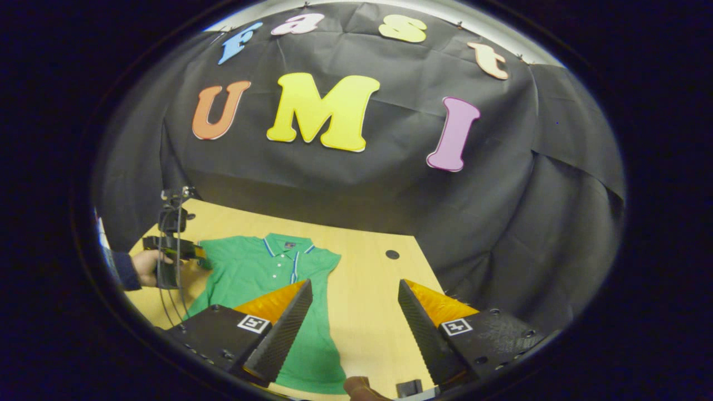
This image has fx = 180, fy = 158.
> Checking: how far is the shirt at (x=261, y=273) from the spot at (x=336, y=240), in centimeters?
About 30.9 centimeters
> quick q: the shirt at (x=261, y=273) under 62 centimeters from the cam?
Yep
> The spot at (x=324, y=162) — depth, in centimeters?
About 56.8 centimeters
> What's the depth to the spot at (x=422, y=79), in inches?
About 17.4 inches
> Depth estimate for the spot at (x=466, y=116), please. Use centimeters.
About 47.1 centimeters
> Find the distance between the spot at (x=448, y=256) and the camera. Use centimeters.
About 74.4 centimeters
